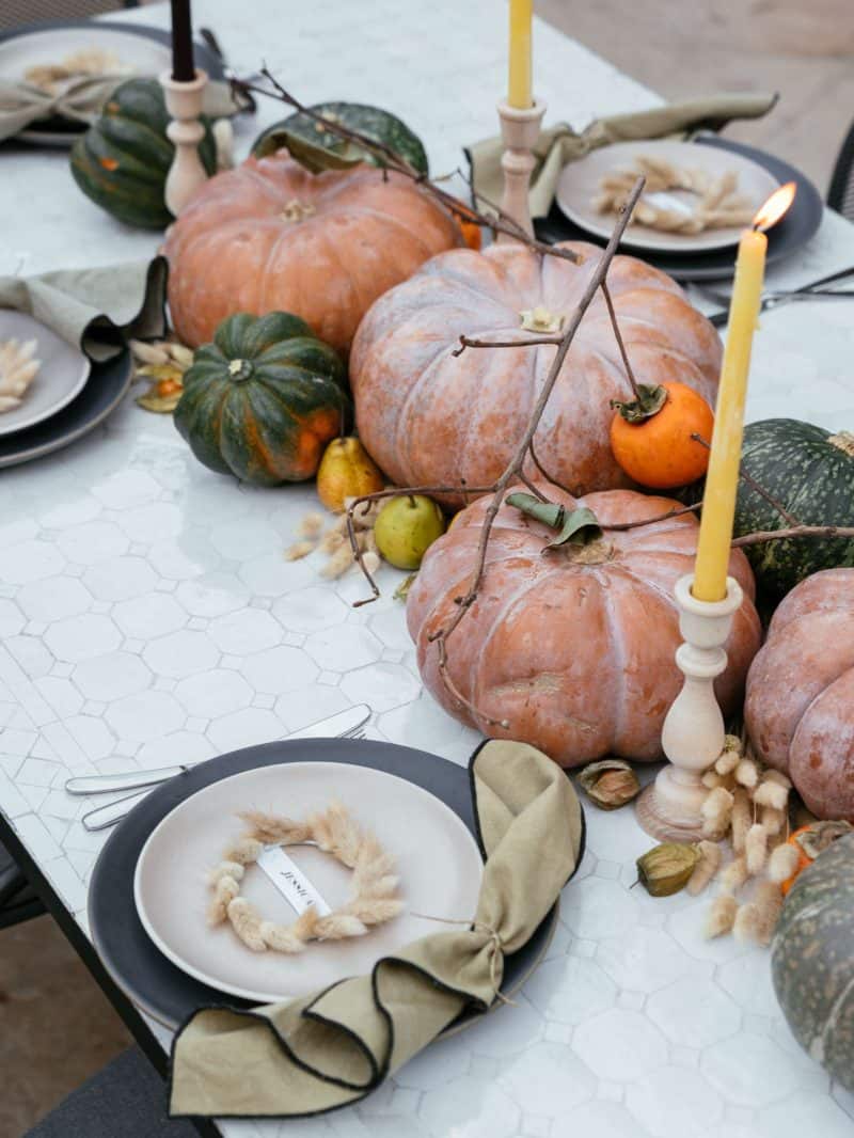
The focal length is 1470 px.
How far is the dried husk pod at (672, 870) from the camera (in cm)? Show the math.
Endpoints: (635, 864), (698, 864)
Real size ~ 4.8 cm
Apparent size = 698 - 635 = 63 px
Depth = focal length * real size / apparent size = 1470 * 4.8 / 63 = 112.0 cm
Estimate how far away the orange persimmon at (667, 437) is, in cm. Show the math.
Endpoints: (665, 383), (665, 491)
Real size ~ 10.1 cm
Apparent size = 491 - 383 = 108 px
Depth = focal length * real size / apparent size = 1470 * 10.1 / 108 = 137.5 cm
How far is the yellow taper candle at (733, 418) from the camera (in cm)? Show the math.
Endpoints: (775, 192), (704, 603)
Real size ~ 28.4 cm
Apparent size = sqrt((775 - 704)**2 + (603 - 192)**2) = 417 px
Depth = focal length * real size / apparent size = 1470 * 28.4 / 417 = 100.1 cm
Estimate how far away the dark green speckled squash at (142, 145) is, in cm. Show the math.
Endpoints: (209, 118), (129, 228)
Real size ~ 18.6 cm
Apparent size = sqrt((209 - 129)**2 + (228 - 118)**2) = 136 px
Depth = focal length * real size / apparent size = 1470 * 18.6 / 136 = 201.0 cm
